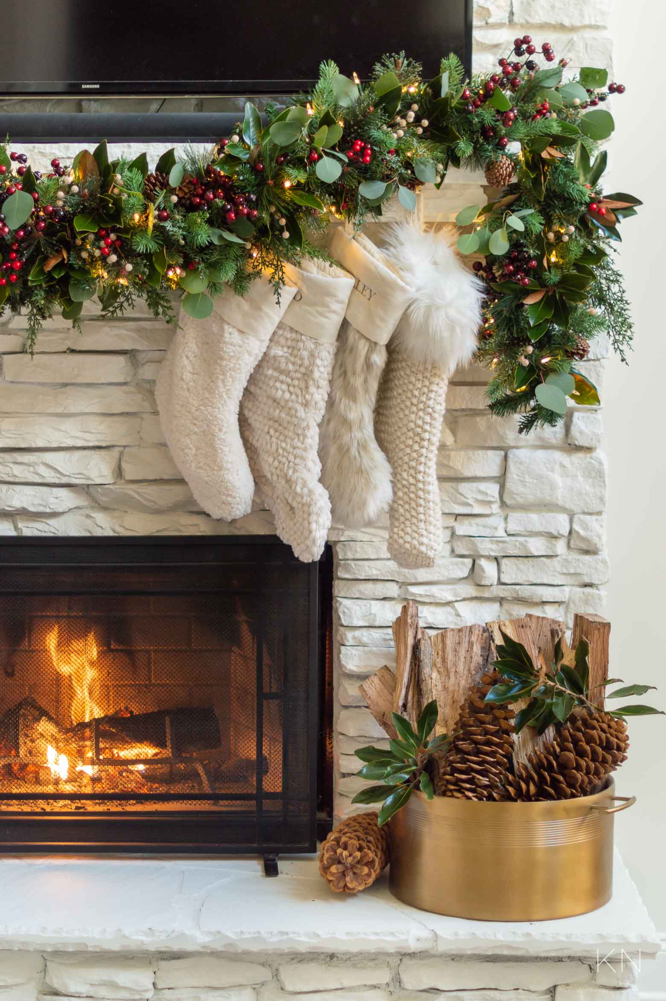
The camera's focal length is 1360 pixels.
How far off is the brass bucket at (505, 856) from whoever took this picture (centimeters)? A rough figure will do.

195 cm

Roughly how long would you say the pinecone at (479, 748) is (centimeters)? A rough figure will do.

19 cm

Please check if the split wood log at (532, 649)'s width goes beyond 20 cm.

nope

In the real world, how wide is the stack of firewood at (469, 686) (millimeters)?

370 mm

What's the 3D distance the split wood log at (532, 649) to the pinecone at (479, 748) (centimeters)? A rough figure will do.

21 cm

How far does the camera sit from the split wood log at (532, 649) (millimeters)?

2129 mm

